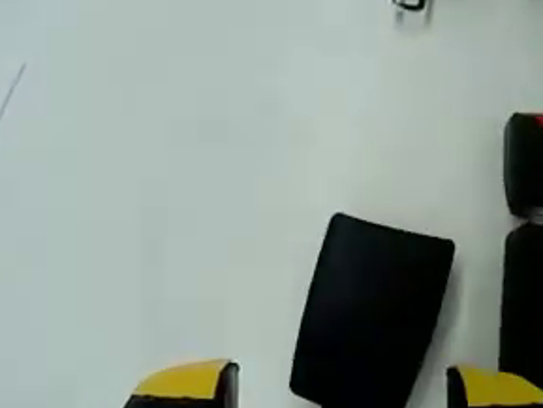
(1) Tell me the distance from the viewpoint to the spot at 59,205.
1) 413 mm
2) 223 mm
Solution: 2
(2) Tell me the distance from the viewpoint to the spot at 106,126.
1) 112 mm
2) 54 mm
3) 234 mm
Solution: 3
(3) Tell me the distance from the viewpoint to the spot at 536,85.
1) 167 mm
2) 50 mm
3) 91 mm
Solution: 1
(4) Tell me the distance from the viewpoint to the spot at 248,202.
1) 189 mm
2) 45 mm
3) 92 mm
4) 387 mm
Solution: 1
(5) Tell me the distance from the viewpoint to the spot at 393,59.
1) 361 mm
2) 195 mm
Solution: 2
